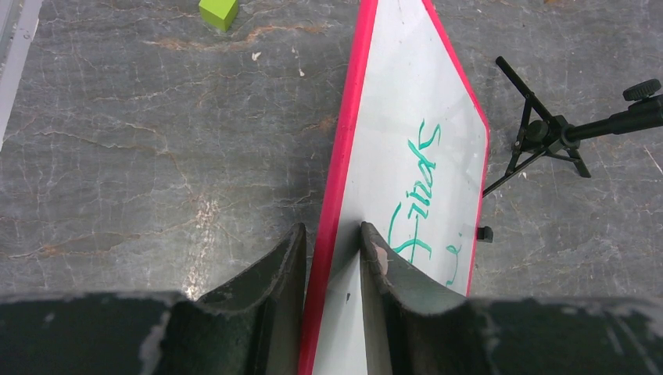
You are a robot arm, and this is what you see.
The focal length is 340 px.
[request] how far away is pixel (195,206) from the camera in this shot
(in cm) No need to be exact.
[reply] Estimated at 31cm.
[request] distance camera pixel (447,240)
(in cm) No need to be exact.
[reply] 27cm.
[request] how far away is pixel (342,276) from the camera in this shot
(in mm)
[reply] I'd say 139mm.
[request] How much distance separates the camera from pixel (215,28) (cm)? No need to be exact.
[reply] About 32cm from the camera.
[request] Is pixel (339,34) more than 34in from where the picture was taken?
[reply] nope
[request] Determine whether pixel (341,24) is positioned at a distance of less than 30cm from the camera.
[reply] nope
